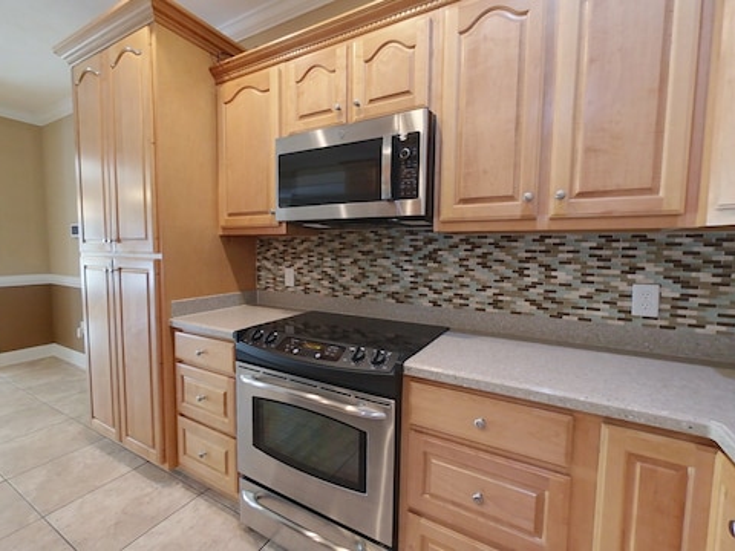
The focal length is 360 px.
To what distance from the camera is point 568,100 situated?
1243 millimetres

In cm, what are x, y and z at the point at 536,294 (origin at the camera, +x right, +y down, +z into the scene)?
(71, 8, 160)

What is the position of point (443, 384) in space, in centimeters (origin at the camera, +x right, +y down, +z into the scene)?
(24, 36, 121)

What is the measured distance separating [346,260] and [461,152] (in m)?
0.88

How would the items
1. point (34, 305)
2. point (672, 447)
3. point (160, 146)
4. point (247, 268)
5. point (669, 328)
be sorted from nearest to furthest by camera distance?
point (672, 447) → point (669, 328) → point (160, 146) → point (247, 268) → point (34, 305)

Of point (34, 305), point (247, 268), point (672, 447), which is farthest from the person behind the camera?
point (34, 305)

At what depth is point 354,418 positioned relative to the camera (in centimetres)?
131

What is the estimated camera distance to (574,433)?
41.2 inches

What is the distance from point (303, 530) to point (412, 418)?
2.38 feet

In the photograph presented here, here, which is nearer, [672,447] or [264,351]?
[672,447]

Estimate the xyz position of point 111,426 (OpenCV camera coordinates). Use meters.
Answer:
(-1.59, 0.93, 2.13)

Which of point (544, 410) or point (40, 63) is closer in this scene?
point (544, 410)

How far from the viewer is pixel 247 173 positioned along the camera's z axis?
1911mm

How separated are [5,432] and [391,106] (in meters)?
3.23

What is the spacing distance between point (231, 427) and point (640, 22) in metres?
2.15

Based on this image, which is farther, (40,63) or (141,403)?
(40,63)

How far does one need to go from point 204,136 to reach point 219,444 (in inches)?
64.0

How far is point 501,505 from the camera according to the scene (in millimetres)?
1141

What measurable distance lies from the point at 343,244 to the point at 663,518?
160 cm

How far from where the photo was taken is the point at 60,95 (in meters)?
3.27

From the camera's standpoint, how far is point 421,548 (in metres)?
1.28

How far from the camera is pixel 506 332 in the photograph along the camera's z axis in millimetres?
1657

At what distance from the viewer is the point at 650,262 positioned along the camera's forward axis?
143 cm
